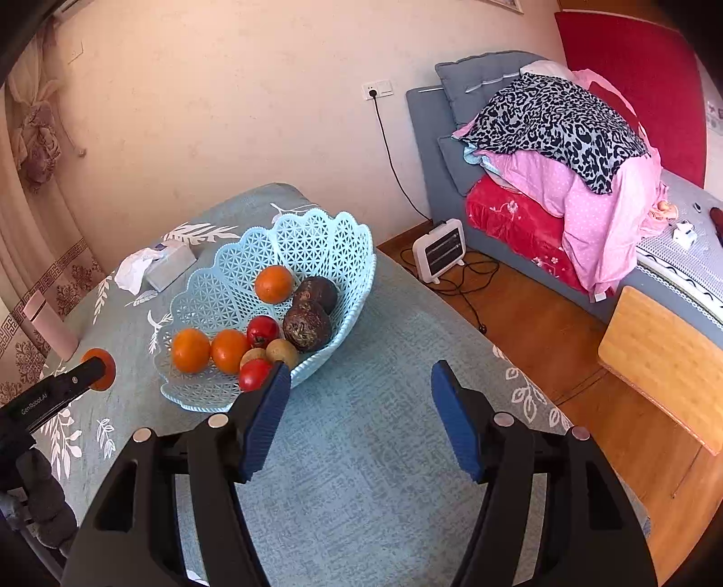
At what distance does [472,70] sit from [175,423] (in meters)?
1.69

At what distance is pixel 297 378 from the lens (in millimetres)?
149

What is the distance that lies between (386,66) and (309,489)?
157.5cm

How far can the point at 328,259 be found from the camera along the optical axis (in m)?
0.27

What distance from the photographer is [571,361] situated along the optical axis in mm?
791

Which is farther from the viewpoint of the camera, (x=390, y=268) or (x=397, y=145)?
(x=397, y=145)

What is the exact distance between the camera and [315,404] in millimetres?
177

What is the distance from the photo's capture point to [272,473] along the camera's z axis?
0.14 metres

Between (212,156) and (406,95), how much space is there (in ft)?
3.30

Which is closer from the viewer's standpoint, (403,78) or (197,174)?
(197,174)

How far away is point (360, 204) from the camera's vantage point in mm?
1375

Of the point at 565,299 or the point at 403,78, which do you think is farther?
the point at 403,78

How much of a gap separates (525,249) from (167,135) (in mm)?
1595

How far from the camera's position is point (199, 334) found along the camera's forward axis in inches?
7.99

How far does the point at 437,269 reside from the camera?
130.8 centimetres

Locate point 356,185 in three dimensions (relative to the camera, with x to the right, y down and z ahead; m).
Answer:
(-0.010, -0.554, 1.313)

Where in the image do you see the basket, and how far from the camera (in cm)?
(316, 235), 27.3 cm

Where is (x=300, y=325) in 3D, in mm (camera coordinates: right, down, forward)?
(-41, 20, 196)
